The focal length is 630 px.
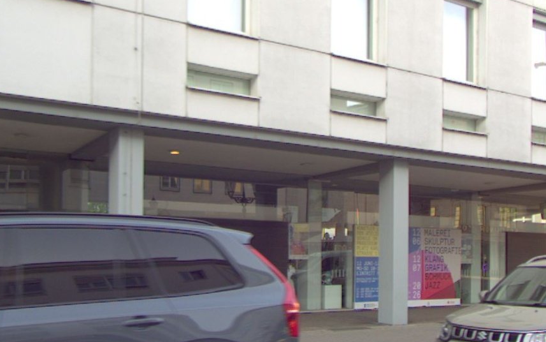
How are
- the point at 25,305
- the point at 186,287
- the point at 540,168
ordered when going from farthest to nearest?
1. the point at 540,168
2. the point at 186,287
3. the point at 25,305

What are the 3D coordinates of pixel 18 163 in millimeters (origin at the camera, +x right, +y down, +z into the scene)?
(-5861, -195, 14112)

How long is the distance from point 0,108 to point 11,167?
5.91 metres

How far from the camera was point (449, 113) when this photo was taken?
1527 centimetres

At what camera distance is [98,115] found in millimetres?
10083

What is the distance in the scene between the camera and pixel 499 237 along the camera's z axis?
2063 cm

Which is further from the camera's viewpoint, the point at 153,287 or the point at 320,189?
the point at 320,189

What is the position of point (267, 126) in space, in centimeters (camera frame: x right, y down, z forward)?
(-14, -78, 1194)

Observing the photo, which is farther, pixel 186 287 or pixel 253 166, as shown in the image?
pixel 253 166

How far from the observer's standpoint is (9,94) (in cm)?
928

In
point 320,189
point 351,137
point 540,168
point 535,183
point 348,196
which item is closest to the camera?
point 351,137

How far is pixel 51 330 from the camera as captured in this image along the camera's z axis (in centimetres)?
336

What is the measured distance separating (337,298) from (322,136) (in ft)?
21.0

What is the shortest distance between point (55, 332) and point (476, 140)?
43.5 ft

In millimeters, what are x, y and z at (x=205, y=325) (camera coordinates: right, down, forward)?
(-437, 959, 3961)

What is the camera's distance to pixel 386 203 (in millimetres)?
14075

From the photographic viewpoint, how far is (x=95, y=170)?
16.0 metres

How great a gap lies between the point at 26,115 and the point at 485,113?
1048cm

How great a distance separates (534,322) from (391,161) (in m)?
8.24

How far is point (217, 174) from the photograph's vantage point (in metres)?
16.7

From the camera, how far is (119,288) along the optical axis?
383 cm

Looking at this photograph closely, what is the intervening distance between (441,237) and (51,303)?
16.6 meters
